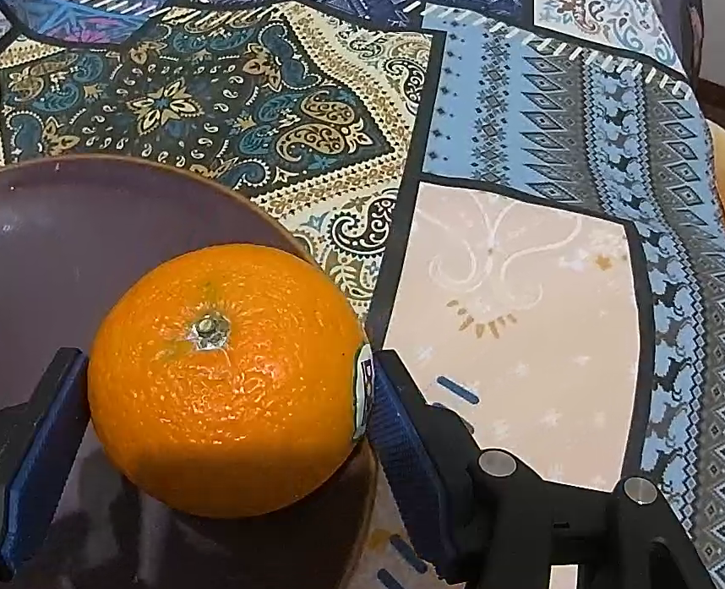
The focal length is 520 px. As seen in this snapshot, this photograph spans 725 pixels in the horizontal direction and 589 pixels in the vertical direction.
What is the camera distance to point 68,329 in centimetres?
13.9

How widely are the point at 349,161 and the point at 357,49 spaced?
76 mm

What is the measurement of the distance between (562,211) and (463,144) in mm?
54

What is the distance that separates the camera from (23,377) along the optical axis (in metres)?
0.13

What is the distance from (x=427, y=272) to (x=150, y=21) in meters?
0.21

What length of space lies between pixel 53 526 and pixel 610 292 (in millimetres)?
192

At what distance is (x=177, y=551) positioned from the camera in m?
0.12

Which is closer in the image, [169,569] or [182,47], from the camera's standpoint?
[169,569]

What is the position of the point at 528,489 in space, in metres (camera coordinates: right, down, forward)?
(0.028, 0.031, 0.077)

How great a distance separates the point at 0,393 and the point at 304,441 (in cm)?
10.0

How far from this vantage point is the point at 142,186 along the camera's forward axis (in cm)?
15.7

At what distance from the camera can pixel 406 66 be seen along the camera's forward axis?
0.773 feet

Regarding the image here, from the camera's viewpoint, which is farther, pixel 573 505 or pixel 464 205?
pixel 464 205

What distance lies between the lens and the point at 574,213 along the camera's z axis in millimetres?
199

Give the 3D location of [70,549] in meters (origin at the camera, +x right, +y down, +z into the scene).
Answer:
(-0.071, 0.071, 0.111)

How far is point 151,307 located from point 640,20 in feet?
1.11

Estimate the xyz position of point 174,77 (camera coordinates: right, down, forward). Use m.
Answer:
(-0.089, -0.106, 0.227)

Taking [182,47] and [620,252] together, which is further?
[182,47]

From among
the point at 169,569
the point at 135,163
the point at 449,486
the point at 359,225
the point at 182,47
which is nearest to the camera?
the point at 449,486

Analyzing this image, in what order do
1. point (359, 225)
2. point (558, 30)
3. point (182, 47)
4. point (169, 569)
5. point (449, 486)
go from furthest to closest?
point (558, 30) → point (182, 47) → point (359, 225) → point (169, 569) → point (449, 486)

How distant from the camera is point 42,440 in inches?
2.96

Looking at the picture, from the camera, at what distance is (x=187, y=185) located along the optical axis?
0.16m

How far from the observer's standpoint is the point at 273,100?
220 mm
